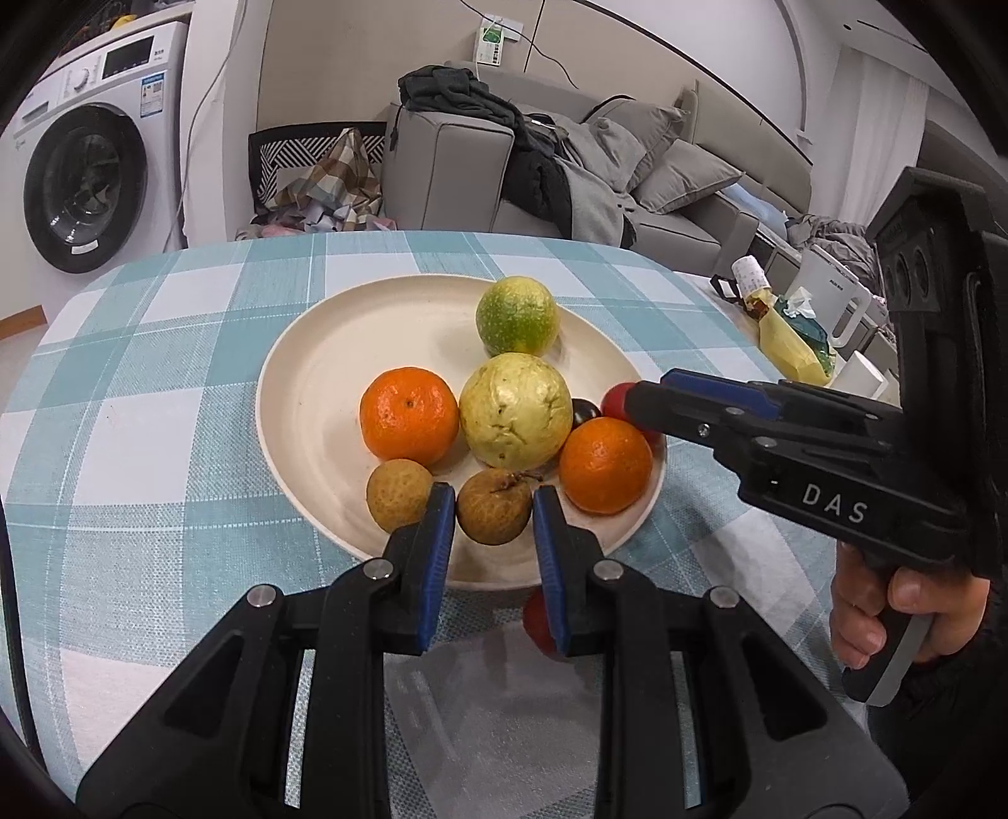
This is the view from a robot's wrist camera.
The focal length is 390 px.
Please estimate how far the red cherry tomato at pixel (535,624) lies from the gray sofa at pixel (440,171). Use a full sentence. The distance of the red cherry tomato at pixel (535,624) from the gray sofa at pixel (440,171) is about 859 millimetres.
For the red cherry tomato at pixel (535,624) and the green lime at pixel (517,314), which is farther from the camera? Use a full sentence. In terms of distance to the camera, between the red cherry tomato at pixel (535,624) and the green lime at pixel (517,314) the larger belongs to the green lime.
